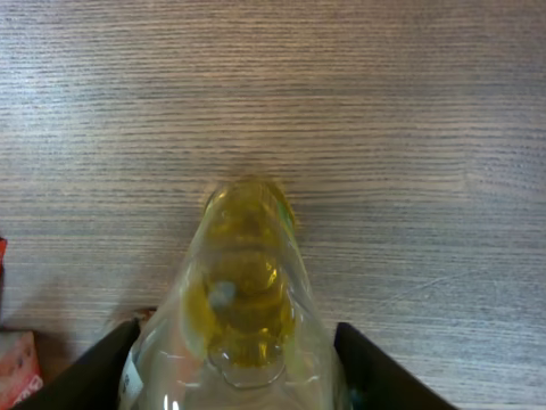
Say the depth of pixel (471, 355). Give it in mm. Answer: Around 212 millimeters.
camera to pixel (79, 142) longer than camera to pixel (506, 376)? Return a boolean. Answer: False
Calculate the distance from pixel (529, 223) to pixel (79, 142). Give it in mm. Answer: Around 226 millimeters, point to point.
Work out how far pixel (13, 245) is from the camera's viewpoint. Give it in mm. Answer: The depth is 186 millimeters.
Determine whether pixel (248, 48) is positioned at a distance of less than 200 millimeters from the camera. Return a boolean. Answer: True
